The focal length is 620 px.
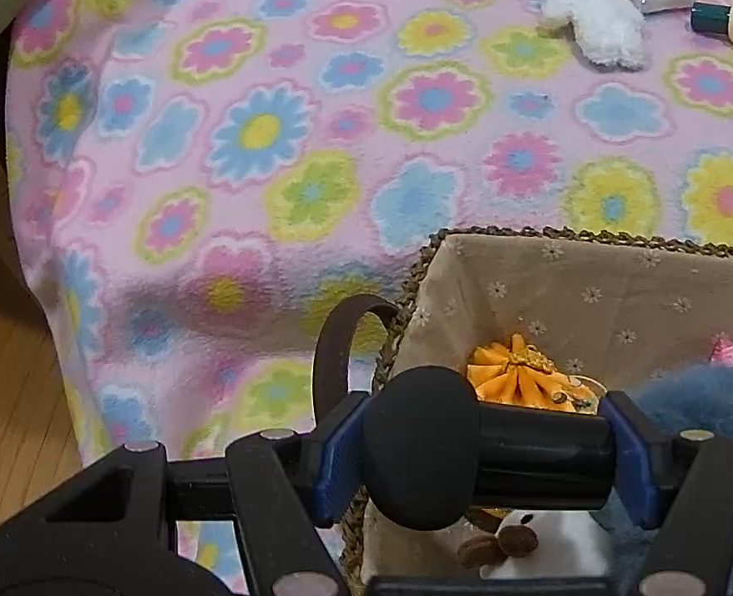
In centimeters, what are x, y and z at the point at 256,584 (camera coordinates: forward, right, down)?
(6.5, -1.4, 3.2)

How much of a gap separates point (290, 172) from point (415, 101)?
8.9 centimetres

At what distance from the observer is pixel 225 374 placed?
1.157ft

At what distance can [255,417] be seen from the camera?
13.34 inches

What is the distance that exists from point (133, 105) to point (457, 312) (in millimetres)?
276

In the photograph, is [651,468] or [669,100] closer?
[651,468]

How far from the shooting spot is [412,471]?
0.12 meters

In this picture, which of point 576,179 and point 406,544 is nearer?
point 406,544

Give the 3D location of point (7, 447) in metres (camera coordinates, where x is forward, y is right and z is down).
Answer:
(0.933, -0.637, 0.260)

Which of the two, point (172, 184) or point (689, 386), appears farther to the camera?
point (172, 184)

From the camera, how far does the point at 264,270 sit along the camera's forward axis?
32.2 cm

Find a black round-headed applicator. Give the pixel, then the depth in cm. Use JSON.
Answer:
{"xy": [420, 452], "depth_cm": 12.4}

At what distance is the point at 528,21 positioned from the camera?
1.384 ft

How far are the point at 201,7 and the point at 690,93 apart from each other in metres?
0.38

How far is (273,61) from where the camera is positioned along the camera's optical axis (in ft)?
1.32

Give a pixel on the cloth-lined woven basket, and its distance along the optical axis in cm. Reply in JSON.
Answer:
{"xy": [637, 243], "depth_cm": 27.2}

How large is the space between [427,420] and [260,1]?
434 mm

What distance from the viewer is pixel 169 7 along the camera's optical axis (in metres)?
0.46

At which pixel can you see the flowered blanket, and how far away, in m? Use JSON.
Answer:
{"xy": [320, 118], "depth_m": 0.366}

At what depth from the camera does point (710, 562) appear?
6.0cm

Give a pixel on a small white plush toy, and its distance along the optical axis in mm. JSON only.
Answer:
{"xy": [599, 13], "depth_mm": 374}
